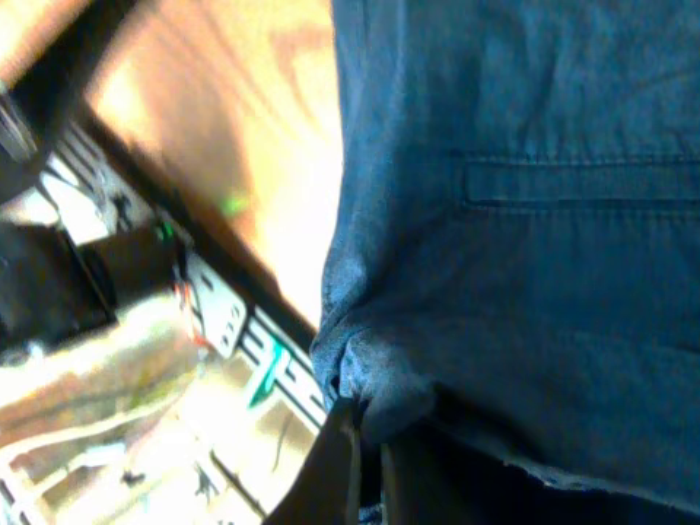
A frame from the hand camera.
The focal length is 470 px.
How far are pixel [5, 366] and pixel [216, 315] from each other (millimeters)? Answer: The distance is about 139 millimeters.
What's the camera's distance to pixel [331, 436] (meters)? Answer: I'd estimate 0.075 meters.
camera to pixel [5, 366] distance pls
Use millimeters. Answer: The depth is 285 millimeters.
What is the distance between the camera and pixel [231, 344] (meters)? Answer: About 0.387 meters.
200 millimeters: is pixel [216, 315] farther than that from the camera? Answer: Yes
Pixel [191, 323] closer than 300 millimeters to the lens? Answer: No
